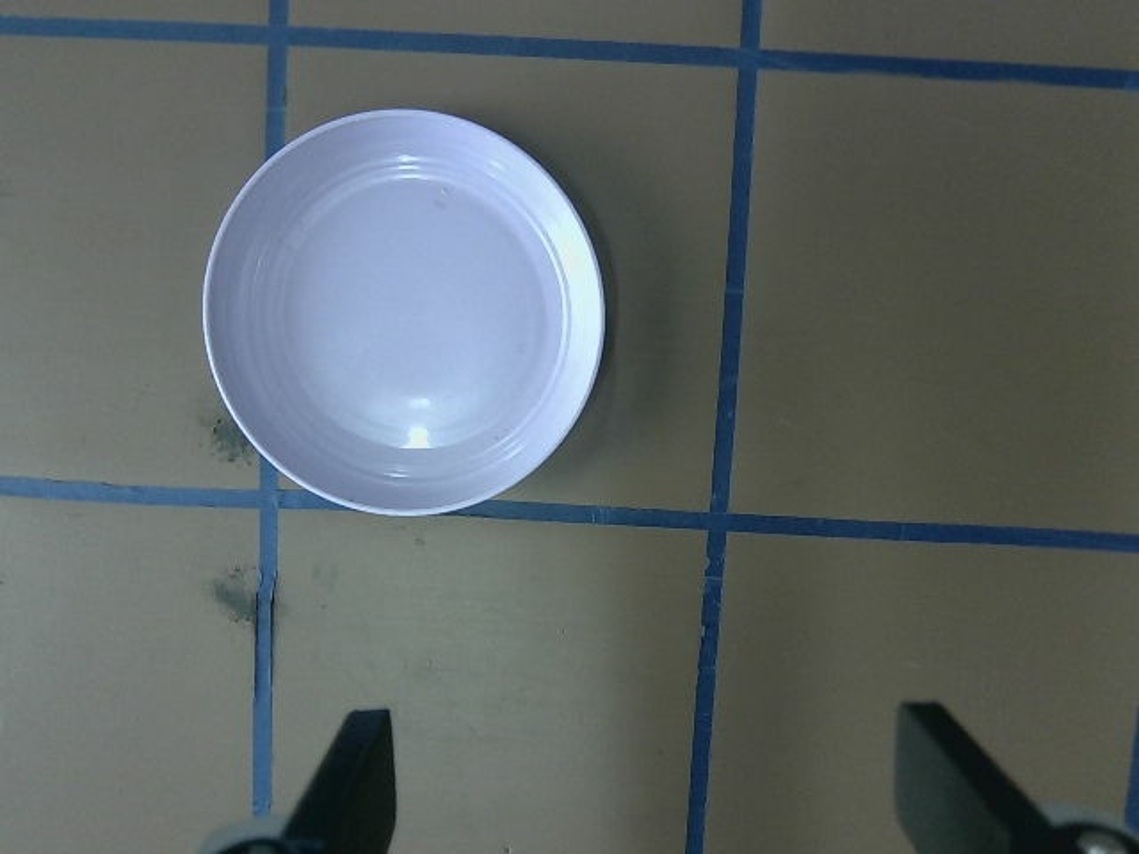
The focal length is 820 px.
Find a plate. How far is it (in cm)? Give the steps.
Pixel: (404, 306)
Edges: (403, 111), (403, 515)
Size in pixels = 515 - 111 = 404 px
Physical size ~ 19.9 cm
Distance from the camera = focal length * physical size / size in pixels = 820 * 19.9 / 404 = 40.4 cm
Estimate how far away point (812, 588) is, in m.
0.44
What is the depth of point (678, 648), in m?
0.44
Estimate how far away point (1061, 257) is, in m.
0.43
